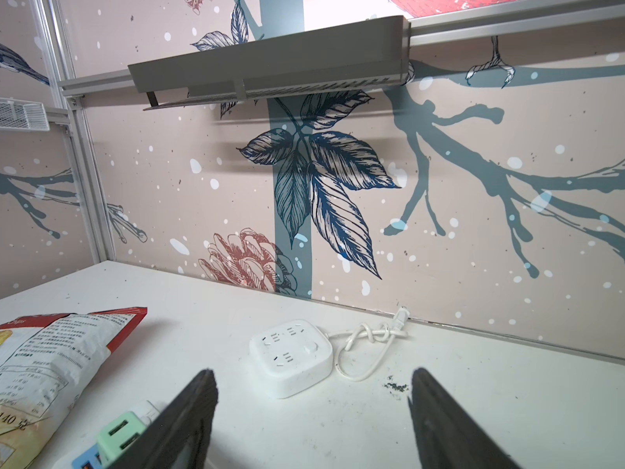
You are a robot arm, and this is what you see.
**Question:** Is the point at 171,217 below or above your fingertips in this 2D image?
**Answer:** Above.

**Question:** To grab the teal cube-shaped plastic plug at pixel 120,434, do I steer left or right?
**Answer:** Left.

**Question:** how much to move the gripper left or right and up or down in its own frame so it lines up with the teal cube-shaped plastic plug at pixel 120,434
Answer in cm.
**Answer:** 14 centimetres to the left, 13 centimetres down.

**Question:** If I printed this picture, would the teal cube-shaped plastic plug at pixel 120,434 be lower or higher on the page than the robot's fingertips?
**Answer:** Lower.

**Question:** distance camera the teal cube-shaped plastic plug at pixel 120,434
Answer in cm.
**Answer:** Around 20 centimetres.

